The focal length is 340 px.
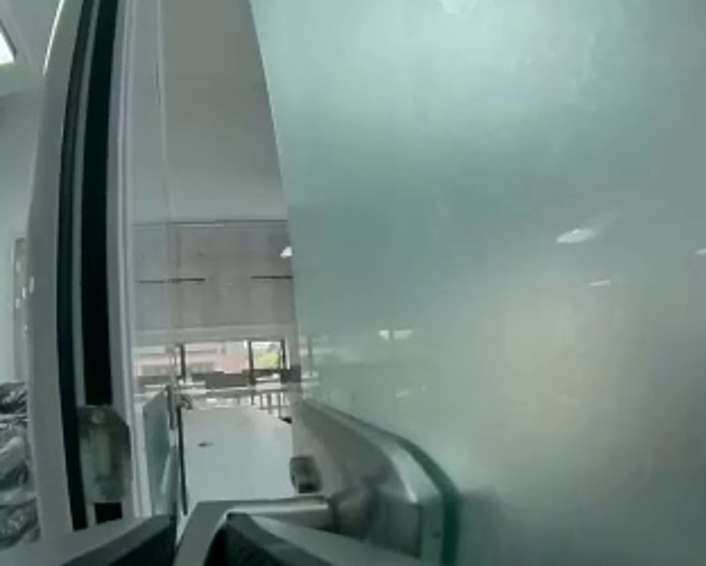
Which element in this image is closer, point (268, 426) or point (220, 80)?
point (268, 426)

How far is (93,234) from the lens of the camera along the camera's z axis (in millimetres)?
207

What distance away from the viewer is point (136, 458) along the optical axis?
0.187 meters

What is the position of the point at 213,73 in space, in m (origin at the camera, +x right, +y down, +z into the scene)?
(-1.144, -2.062, 2.954)

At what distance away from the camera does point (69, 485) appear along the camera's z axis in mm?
146

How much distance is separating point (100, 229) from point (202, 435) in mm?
1574

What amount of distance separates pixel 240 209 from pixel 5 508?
117.44 inches

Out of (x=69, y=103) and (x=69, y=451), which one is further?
(x=69, y=103)

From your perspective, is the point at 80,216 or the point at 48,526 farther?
the point at 80,216

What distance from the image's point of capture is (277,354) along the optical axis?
3.259 meters

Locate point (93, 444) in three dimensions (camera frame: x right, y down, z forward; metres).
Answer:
(-0.170, 0.110, 0.169)

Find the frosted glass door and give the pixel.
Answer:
[578,232]

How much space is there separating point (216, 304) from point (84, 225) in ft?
10.072

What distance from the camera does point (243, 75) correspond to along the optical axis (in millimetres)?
3128

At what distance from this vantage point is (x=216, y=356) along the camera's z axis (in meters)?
3.023

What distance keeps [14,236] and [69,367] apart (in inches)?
136.34

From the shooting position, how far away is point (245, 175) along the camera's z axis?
3.203 metres

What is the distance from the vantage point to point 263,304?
3.290 m
